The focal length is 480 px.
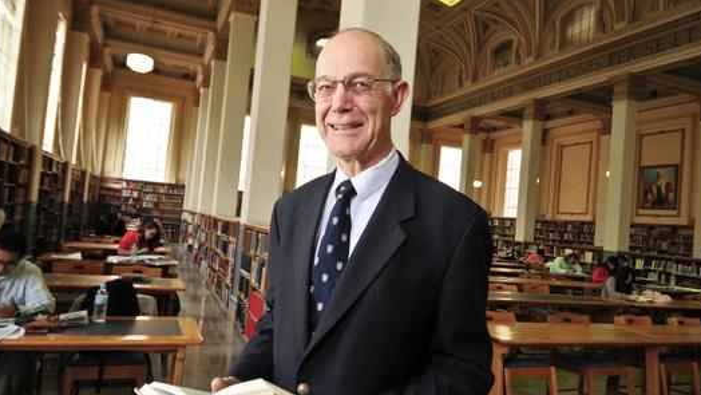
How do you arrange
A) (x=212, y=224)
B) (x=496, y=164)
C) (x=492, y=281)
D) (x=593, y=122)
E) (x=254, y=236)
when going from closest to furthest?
(x=254, y=236), (x=492, y=281), (x=212, y=224), (x=593, y=122), (x=496, y=164)

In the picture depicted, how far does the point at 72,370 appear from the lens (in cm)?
267

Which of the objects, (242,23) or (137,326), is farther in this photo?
(242,23)

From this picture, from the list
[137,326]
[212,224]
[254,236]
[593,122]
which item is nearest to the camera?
[137,326]

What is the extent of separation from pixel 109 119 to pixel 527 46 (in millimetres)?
13853

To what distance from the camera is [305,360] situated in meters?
0.92

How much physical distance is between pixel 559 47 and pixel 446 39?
13.3 feet

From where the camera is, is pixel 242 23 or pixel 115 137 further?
pixel 115 137

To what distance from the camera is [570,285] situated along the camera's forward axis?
23.7 ft

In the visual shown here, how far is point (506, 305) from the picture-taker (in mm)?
5556

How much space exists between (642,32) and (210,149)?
9678 millimetres

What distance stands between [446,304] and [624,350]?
4454 millimetres

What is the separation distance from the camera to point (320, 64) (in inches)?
40.6

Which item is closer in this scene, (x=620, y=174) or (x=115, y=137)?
(x=620, y=174)

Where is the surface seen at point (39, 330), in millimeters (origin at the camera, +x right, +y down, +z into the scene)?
(-1542, 657, 2355)

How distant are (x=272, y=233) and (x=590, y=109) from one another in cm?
1455

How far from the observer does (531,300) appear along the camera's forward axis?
538cm

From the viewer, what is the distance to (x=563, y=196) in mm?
16208

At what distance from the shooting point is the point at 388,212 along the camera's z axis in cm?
97

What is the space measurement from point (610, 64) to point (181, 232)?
43.6 ft

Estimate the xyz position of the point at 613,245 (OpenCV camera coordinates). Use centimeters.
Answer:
(530, 98, 982)

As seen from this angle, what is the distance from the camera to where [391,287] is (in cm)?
90

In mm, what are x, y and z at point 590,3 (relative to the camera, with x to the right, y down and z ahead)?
(5582, -4502, 11504)
